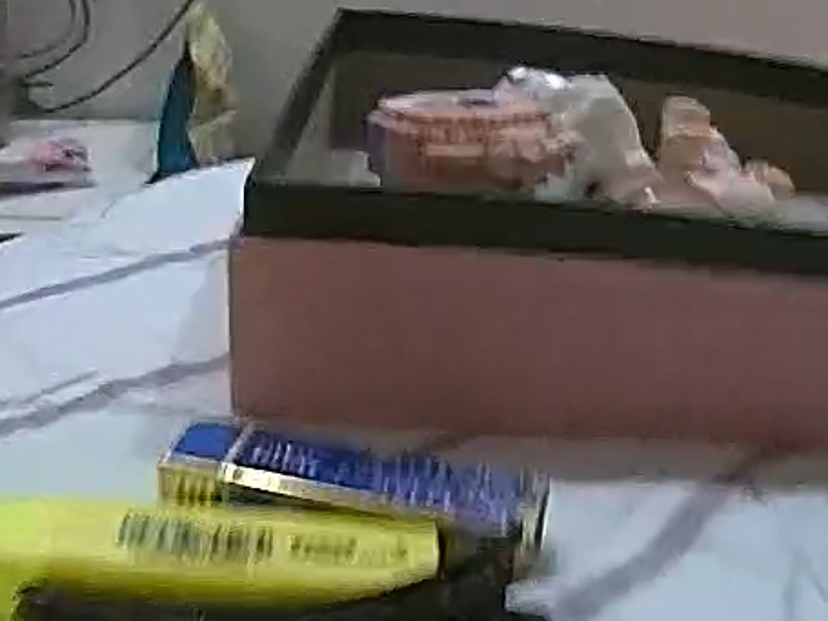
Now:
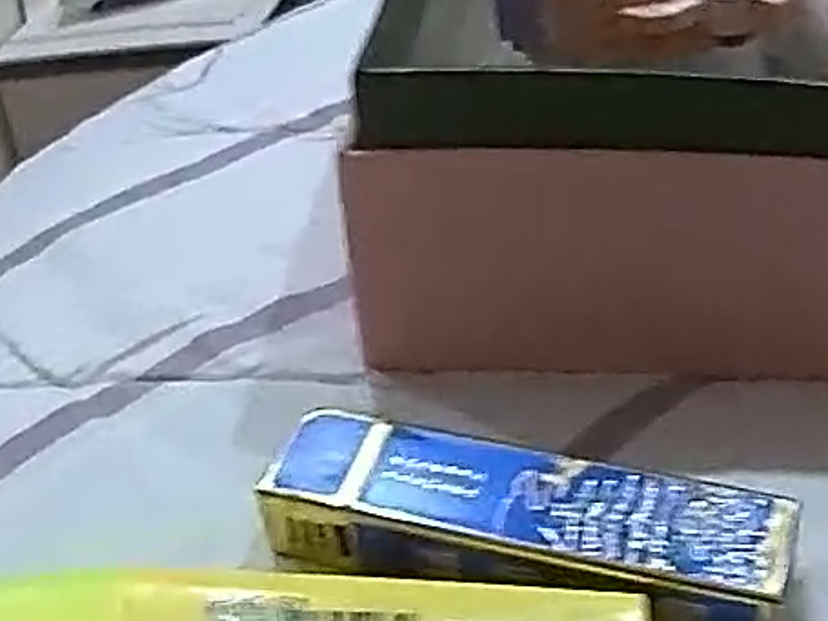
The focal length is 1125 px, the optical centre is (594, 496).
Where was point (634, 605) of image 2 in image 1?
[428, 531]
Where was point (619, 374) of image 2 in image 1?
[435, 426]
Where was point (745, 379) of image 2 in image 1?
[518, 428]
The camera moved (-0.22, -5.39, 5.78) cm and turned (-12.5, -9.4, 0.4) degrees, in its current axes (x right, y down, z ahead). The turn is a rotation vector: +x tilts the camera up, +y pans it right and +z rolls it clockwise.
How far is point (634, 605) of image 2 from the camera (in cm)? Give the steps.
Match in image 1: (428, 531)
Lens distortion: small
With the camera's turn undone = (428, 531) rotated by (12.5, 9.4, -0.4) degrees = (613, 284)
Parallax in y = 284 − 605 = -321 px
Pixels from centre = 284 − 496 = -212 px
Depth = (focal length × move down − pixels from centre × move ahead) / parallax = (1125 × (-5.39) − (-212) × 5.78) / (-321) = (-6063.75 − (-1225.36)) / (-321) = -4838.39 / (-321) = 15.1 cm
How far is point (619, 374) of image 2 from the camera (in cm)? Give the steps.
Match in image 1: (435, 426)
Lens distortion: small
With the camera's turn undone = (435, 426) rotated by (12.5, 9.4, -0.4) degrees = (617, 174)
Parallax in y = 174 − 374 = -200 px
Pixels from centre = 174 − 496 = -322 px
Depth = (focal length × move down − pixels from centre × move ahead) / parallax = (1125 × (-5.39) − (-322) × 5.78) / (-200) = (-6063.75 − (-1861.16)) / (-200) = -4202.59 / (-200) = 21.0 cm
